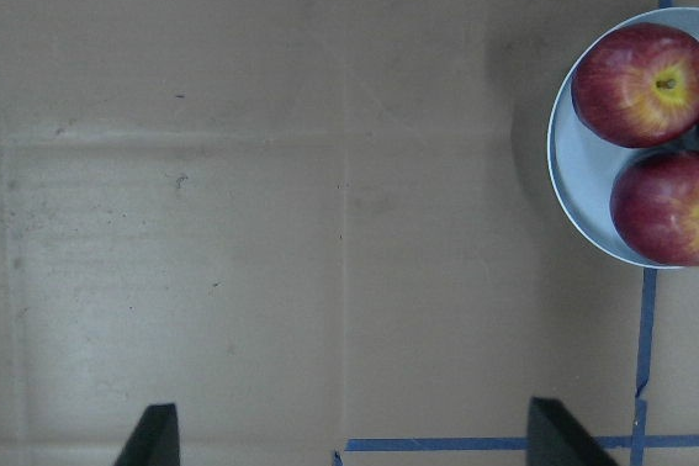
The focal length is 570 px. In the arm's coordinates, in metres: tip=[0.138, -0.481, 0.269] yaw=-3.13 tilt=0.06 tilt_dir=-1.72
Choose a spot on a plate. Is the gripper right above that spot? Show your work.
Plate: pixel (584, 164)
Spot straight below the gripper: (322, 270)
Error right in the picture: about 0.191 m
Error up in the picture: about 0.076 m
Picture right, in the arm's axes = (cos(yaw), sin(yaw)) = (cos(-3.13), sin(-3.13)) = (-1.000, -0.012)
Picture up, in the arm's axes = (-sin(yaw), cos(yaw)) = (0.012, -1.000)
Move = error right * picture right + error up * picture up = 0.191 * (-1.000, -0.012) + 0.076 * (0.012, -1.000) = (-0.190, -0.078) m
Target = tip + move = (0.138, -0.481) + (-0.190, -0.078) = (-0.052, -0.559) m
Length of the move = sqrt((-0.190)^2 + (-0.078)^2) = 0.205 m
Lined up (within 0.02 m)? 0.205 >= 0.02, so no
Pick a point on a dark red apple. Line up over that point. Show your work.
Dark red apple: pixel (634, 88)
Spot straight below the gripper: (322, 270)
Error right in the picture: about 0.191 m
Error up in the picture: about 0.121 m
Picture right, in the arm's axes = (cos(yaw), sin(yaw)) = (cos(-3.13), sin(-3.13)) = (-1.000, -0.012)
Picture up, in the arm's axes = (-sin(yaw), cos(yaw)) = (0.012, -1.000)
Move = error right * picture right + error up * picture up = 0.191 * (-1.000, -0.012) + 0.121 * (0.012, -1.000) = (-0.190, -0.123) m
Target = tip + move = (0.138, -0.481) + (-0.190, -0.123) = (-0.052, -0.604) m
Length of the move = sqrt((-0.190)^2 + (-0.123)^2) = 0.226 m
Lined up before moving (within 0.02 m)? 0.226 >= 0.02, so no
